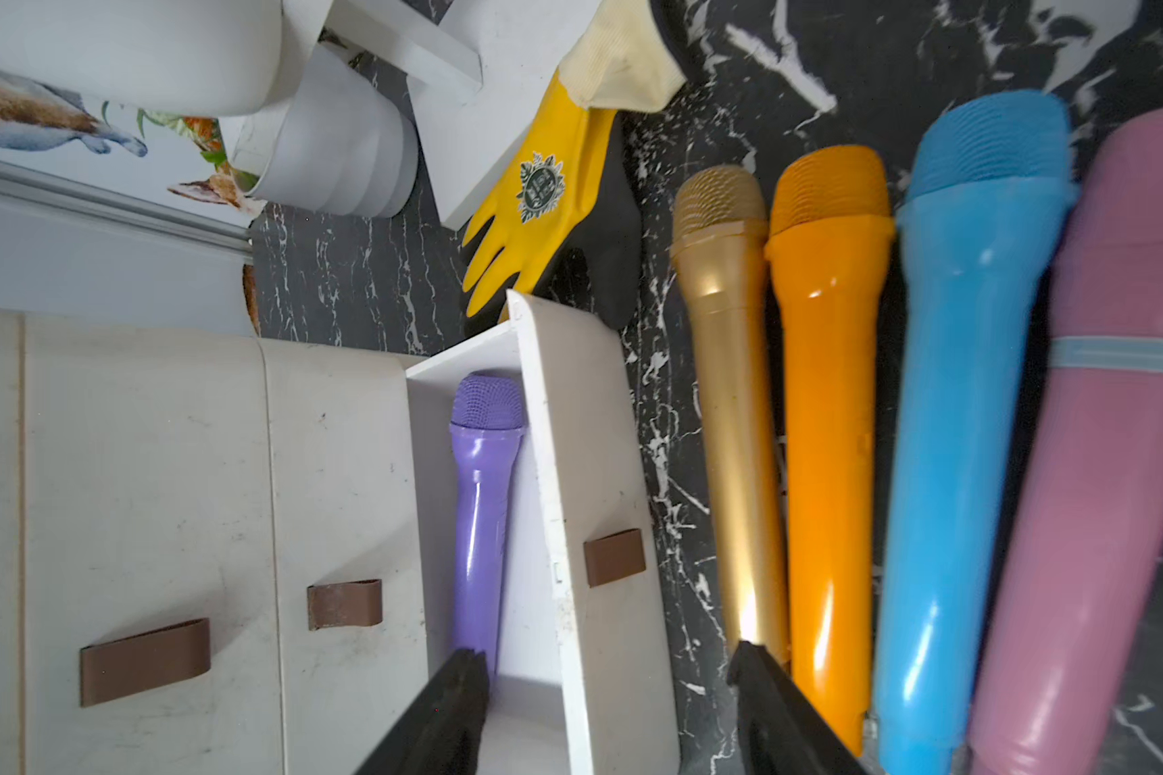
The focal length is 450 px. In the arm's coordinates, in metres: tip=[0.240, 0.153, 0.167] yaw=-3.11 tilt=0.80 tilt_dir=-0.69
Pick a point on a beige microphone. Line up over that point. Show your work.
Beige microphone: pixel (721, 221)
Where the gripper would land: (793, 545)
Error right in the image ~ -0.025 m
Error up in the image ~ 0.132 m
Image right, in the arm's axes = (cos(yaw), sin(yaw)) = (cos(-3.11), sin(-3.11)) = (-1.000, -0.032)
Image up, in the arm's axes = (-sin(yaw), cos(yaw)) = (0.032, -1.000)
Move = error right * image right + error up * image up = -0.025 * (-1.000, -0.032) + 0.132 * (0.032, -1.000) = (0.029, -0.131) m
Goal = tip + move = (0.240, 0.153) + (0.029, -0.131) = (0.269, 0.022) m
Distance to move = sqrt(0.029**2 + (-0.131)**2) = 0.134 m
Lined up before the move (within 0.02 m)? 0.134 >= 0.02, so no
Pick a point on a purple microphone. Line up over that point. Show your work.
Purple microphone: pixel (487, 426)
Where the gripper would land: (793, 545)
Error right in the image ~ -0.182 m
Error up in the image ~ 0.046 m
Image right, in the arm's axes = (cos(yaw), sin(yaw)) = (cos(-3.11), sin(-3.11)) = (-1.000, -0.032)
Image up, in the arm's axes = (-sin(yaw), cos(yaw)) = (0.032, -1.000)
Move = error right * image right + error up * image up = -0.182 * (-1.000, -0.032) + 0.046 * (0.032, -1.000) = (0.183, -0.040) m
Goal = tip + move = (0.240, 0.153) + (0.183, -0.040) = (0.423, 0.113) m
Distance to move = sqrt(0.183**2 + (-0.040)**2) = 0.187 m
Lined up before the move (within 0.02 m)? 0.187 >= 0.02, so no
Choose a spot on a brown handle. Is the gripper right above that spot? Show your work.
Brown handle: pixel (140, 663)
Where the gripper would land: (793, 545)
Error right in the image ~ -0.202 m
Error up in the image ~ -0.043 m
Image right, in the arm's axes = (cos(yaw), sin(yaw)) = (cos(-3.11), sin(-3.11)) = (-1.000, -0.032)
Image up, in the arm's axes = (-sin(yaw), cos(yaw)) = (0.032, -1.000)
Move = error right * image right + error up * image up = -0.202 * (-1.000, -0.032) + (-0.043) * (0.032, -1.000) = (0.201, 0.049) m
Goal = tip + move = (0.240, 0.153) + (0.201, 0.049) = (0.441, 0.202) m
Distance to move = sqrt(0.201**2 + 0.049**2) = 0.207 m
Lined up (within 0.02 m)? 0.207 >= 0.02, so no
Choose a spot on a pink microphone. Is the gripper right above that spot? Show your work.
Pink microphone: pixel (1095, 538)
Where the gripper would land: (793, 545)
Error right in the image ~ 0.092 m
Error up in the image ~ 0.016 m
Image right, in the arm's axes = (cos(yaw), sin(yaw)) = (cos(-3.11), sin(-3.11)) = (-1.000, -0.032)
Image up, in the arm's axes = (-sin(yaw), cos(yaw)) = (0.032, -1.000)
Move = error right * image right + error up * image up = 0.092 * (-1.000, -0.032) + 0.016 * (0.032, -1.000) = (-0.091, -0.019) m
Goal = tip + move = (0.240, 0.153) + (-0.091, -0.019) = (0.149, 0.134) m
Distance to move = sqrt((-0.091)**2 + (-0.019)**2) = 0.093 m
Lined up (within 0.02 m)? 0.093 >= 0.02, so no
